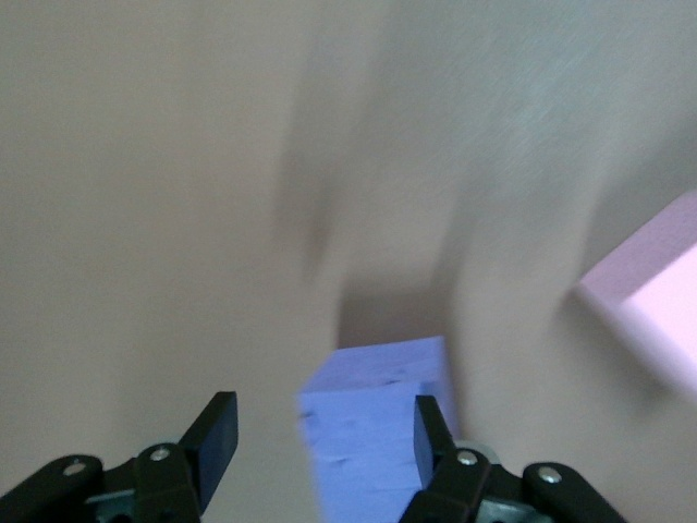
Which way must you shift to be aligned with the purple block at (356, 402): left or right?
Right

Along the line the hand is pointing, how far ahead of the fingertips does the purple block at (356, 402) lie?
About 0.009 m

